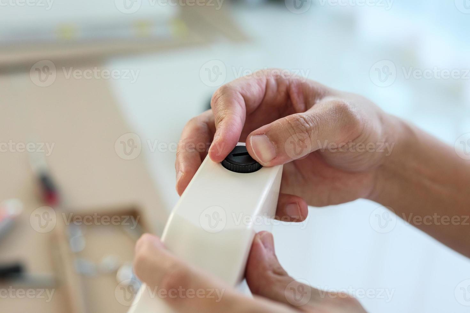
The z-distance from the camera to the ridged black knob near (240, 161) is 39 cm.
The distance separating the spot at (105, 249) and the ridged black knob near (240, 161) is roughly 16 cm.
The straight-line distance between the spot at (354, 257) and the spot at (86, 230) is 21 cm.
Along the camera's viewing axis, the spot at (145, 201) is 53 cm out.
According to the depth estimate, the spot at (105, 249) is 49 cm from the camera.
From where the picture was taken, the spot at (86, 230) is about 50 cm away.
